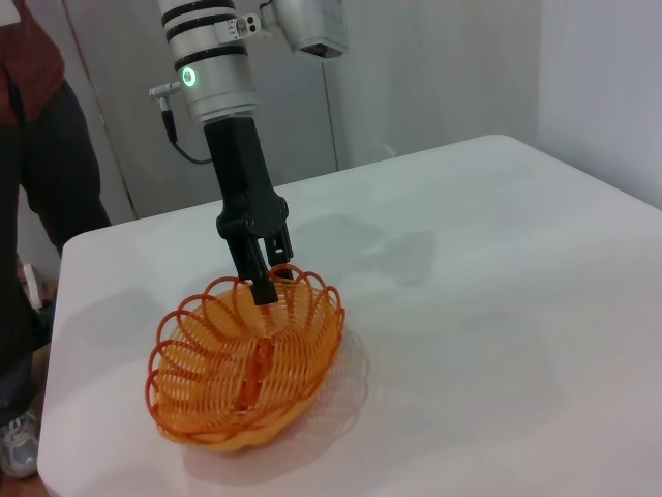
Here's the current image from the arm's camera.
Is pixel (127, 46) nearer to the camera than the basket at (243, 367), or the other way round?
basket at (243, 367)
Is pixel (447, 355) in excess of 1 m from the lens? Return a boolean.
false
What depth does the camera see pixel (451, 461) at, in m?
0.406
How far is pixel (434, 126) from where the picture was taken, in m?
1.171
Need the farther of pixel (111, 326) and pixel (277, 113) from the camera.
pixel (277, 113)
